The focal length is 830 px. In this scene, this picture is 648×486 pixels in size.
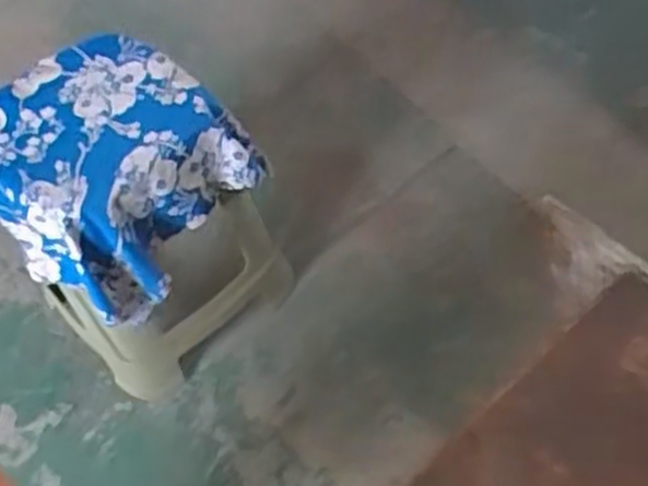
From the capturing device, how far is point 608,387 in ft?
1.977

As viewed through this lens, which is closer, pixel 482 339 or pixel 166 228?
pixel 166 228

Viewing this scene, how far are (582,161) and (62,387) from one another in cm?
109.9

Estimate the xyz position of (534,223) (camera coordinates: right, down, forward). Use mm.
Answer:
(406, -37, 1578)

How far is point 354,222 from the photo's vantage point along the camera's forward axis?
163.2 centimetres

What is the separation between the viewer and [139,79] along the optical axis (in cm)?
124.7

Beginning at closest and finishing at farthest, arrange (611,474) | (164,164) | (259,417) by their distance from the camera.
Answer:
1. (611,474)
2. (164,164)
3. (259,417)

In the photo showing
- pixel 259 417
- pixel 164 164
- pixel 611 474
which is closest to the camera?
pixel 611 474

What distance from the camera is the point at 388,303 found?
1554 millimetres

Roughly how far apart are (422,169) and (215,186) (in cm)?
55.1

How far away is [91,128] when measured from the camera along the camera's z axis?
120.3 centimetres

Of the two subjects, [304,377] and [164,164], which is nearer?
[164,164]

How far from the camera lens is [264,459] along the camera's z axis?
1368 mm

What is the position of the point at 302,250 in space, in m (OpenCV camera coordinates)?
(-0.042, 0.016, 1.606)

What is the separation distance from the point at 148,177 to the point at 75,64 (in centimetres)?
25.1

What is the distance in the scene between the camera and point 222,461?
137.6cm

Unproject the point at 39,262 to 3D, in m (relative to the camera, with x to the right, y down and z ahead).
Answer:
(-0.408, 0.029, 1.207)

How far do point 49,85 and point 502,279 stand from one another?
0.860m

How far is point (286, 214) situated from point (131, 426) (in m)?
0.489

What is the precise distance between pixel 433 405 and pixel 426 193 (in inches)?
18.32

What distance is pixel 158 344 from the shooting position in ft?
4.598

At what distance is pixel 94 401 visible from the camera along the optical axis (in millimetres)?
1470

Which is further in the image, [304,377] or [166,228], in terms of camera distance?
[304,377]
